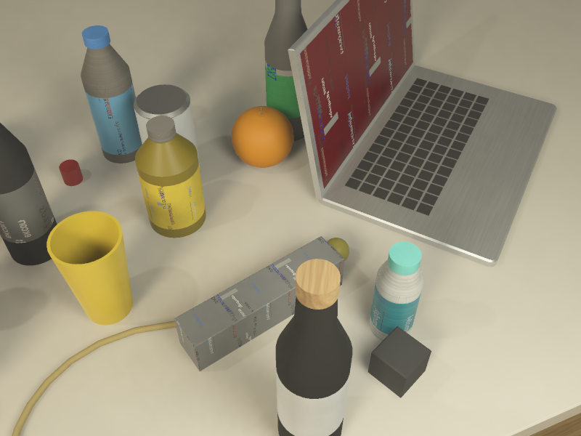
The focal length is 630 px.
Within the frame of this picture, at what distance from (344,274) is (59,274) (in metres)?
0.324

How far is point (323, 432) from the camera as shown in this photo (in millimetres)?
532

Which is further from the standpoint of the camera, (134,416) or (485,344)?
(485,344)

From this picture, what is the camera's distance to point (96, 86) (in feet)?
2.450

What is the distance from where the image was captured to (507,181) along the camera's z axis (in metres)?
0.797

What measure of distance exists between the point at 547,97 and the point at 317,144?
0.419m

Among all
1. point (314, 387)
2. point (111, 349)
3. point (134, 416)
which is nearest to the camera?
point (314, 387)

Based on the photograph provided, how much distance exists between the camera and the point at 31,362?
0.634 m

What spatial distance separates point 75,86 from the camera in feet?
3.136

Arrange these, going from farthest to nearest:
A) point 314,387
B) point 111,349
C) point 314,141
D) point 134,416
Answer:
point 314,141 → point 111,349 → point 134,416 → point 314,387

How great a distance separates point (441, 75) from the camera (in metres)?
0.954

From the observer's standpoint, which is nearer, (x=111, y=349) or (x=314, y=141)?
(x=111, y=349)

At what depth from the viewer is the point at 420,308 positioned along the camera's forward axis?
0.679 meters

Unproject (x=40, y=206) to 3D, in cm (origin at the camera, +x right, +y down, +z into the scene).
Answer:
(-27.1, -1.3, 67.7)

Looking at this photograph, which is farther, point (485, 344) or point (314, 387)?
point (485, 344)

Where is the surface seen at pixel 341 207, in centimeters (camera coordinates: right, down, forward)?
(6.3, -1.3, 76.9)

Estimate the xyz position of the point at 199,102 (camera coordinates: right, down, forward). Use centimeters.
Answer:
(-13.5, -17.0, 92.8)

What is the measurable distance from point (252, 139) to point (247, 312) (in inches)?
9.80

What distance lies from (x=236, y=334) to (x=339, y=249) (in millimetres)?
155

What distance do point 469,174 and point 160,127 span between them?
0.397 metres

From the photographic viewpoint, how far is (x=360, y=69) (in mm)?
796

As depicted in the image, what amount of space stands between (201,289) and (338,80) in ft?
0.961

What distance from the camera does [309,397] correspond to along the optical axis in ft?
1.583
